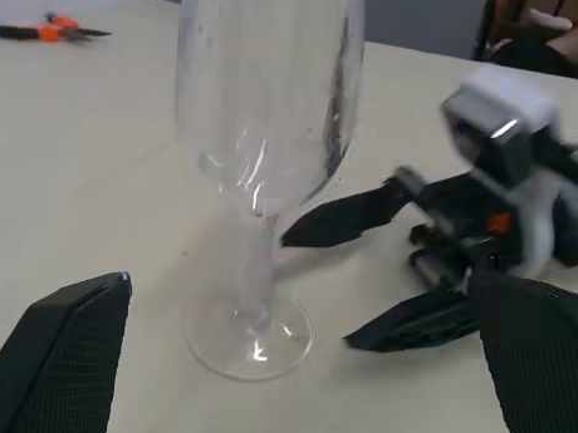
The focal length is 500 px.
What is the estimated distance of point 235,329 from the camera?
0.259 m

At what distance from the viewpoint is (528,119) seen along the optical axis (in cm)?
22.6

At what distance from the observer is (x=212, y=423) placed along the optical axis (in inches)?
8.44

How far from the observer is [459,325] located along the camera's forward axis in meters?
0.241

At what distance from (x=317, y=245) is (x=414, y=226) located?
7.2 cm

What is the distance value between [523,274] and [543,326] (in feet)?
0.642

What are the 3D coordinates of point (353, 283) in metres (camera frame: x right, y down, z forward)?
(0.038, 0.040, 0.298)

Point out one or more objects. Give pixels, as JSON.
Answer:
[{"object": "glass", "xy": [265, 126]}]

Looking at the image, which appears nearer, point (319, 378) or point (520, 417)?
point (520, 417)

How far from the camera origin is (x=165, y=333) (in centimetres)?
25.3

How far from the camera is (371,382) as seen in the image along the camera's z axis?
239 millimetres

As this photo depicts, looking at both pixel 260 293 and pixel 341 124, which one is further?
pixel 260 293

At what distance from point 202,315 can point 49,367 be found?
206 mm

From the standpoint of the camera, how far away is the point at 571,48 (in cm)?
103.6

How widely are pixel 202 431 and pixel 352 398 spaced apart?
7.1 centimetres

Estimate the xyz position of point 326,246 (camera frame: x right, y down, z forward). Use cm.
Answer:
(2.2, 1.8, 29.6)

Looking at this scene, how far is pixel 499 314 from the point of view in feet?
0.304
